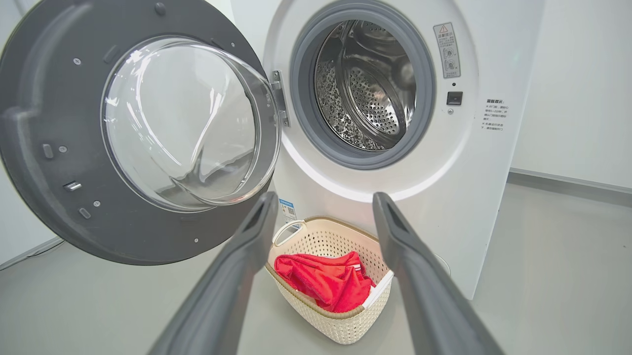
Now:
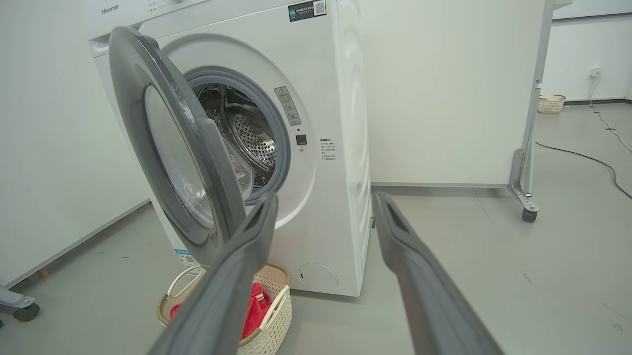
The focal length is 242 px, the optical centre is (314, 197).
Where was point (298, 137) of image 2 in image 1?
[451, 94]
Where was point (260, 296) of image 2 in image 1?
[357, 266]
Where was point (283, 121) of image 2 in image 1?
[434, 70]
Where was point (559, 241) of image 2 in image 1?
out of view
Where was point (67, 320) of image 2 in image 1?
hidden
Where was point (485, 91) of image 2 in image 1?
out of view
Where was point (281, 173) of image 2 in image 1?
[413, 138]
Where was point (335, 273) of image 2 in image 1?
[450, 267]
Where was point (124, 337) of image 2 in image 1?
hidden
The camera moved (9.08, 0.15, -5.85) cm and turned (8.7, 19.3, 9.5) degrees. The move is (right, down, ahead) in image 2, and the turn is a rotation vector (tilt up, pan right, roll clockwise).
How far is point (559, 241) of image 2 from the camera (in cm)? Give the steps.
Match in image 1: out of view, so can't triangulate
Depth ≈ 75.9 cm
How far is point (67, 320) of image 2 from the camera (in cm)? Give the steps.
Match in image 1: hidden, so can't triangulate
Depth ≈ 75.4 cm
